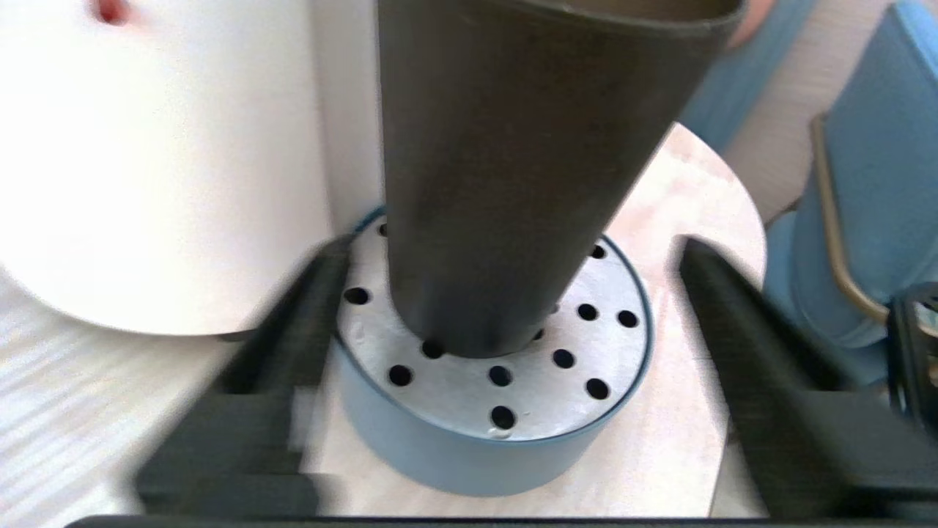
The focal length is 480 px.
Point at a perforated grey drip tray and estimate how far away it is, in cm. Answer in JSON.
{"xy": [480, 424], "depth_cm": 14.9}
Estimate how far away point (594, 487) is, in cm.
18.9
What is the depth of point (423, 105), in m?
0.095
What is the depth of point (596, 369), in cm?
16.8
